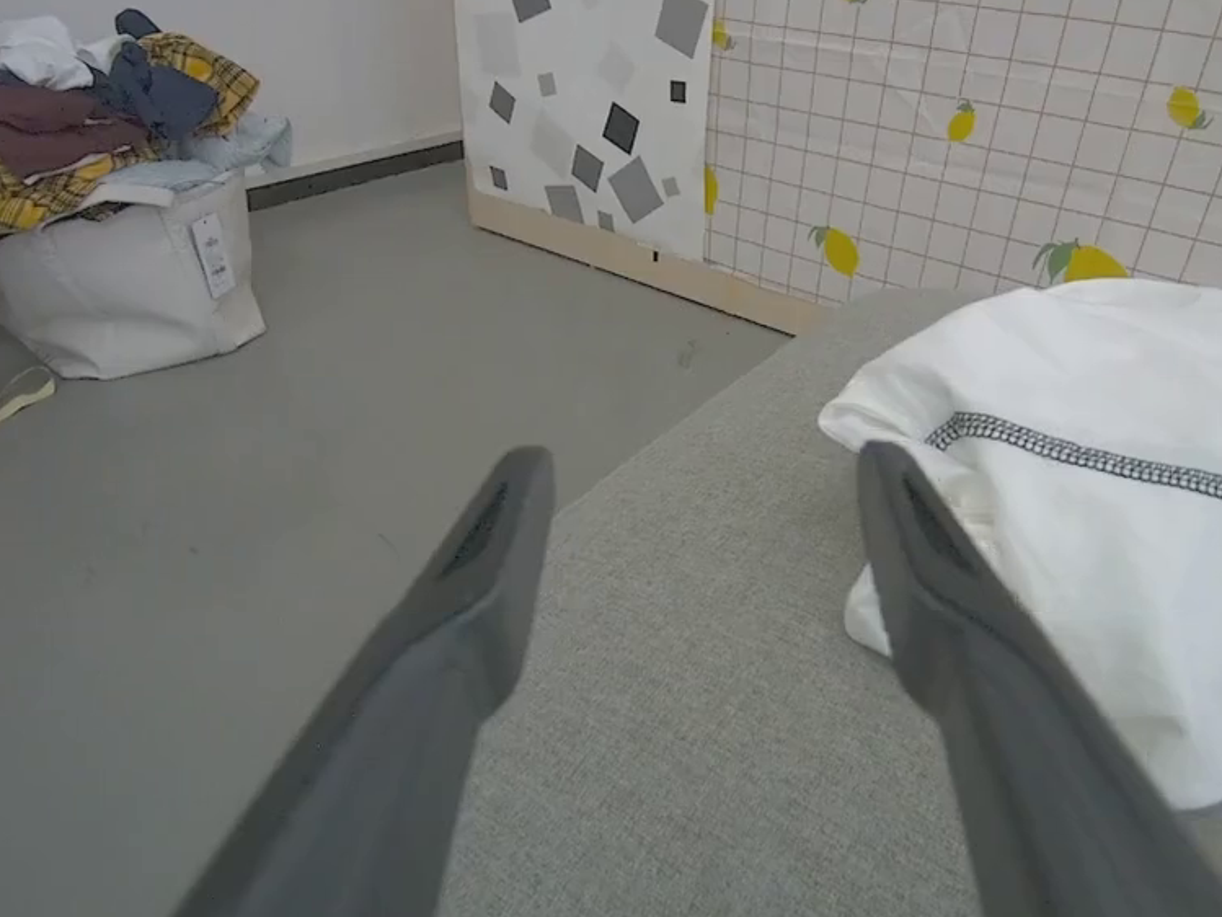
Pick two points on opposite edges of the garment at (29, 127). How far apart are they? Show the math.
Actual span ≈ 11.2 cm
Endpoints: (23, 177), (35, 86)
Span in pixels = √((35 - 23)² + (177 - 86)²) = 92 px
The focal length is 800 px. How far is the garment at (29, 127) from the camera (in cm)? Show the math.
Distance = focal length · actual span / span in pixels = 800 · 11.2 / 92 = 97.4 cm
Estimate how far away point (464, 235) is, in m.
1.698
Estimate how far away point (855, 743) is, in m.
0.251
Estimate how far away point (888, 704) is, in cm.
26.2
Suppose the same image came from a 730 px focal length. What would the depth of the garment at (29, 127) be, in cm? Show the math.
Distance = focal length · actual span / span in pixels = 730 · 11.2 / 92 = 88.9 cm
